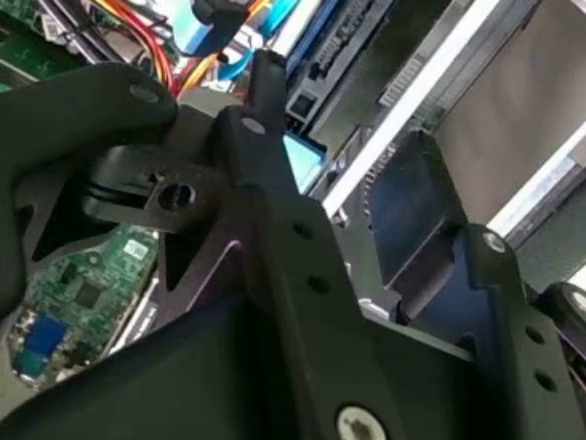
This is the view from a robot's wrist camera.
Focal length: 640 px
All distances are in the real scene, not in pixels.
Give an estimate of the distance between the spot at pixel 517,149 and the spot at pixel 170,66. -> 6 in
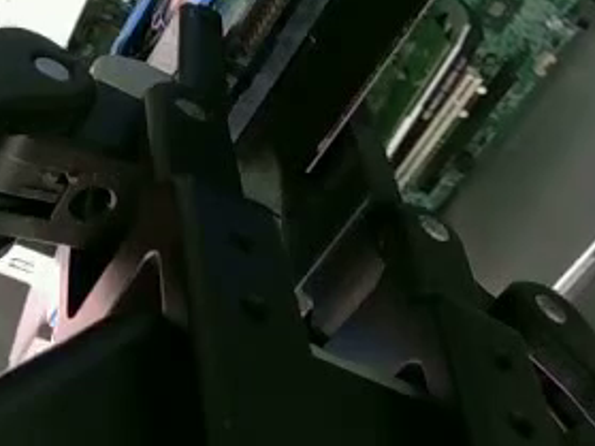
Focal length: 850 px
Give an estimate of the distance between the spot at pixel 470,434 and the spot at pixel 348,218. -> 2 in
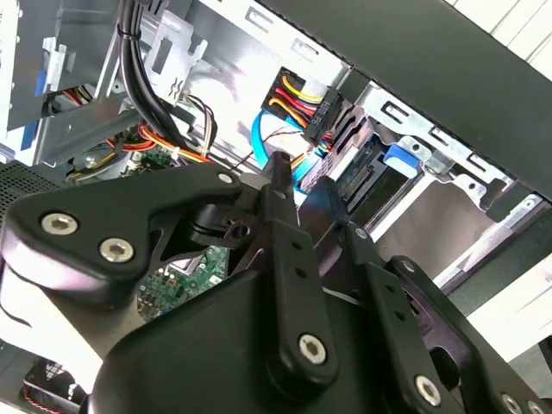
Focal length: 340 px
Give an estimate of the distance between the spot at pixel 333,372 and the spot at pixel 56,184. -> 14 in
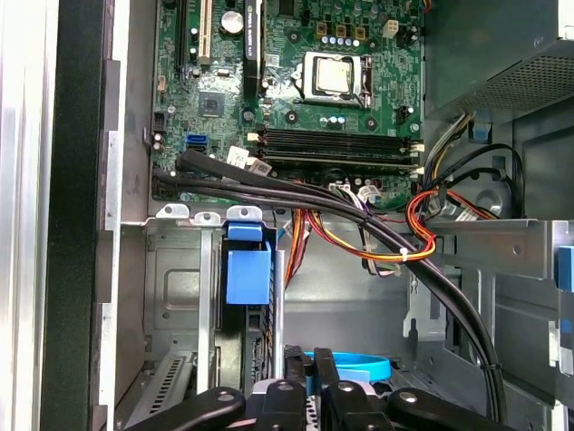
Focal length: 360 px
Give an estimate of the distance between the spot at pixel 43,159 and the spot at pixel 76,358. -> 9 in
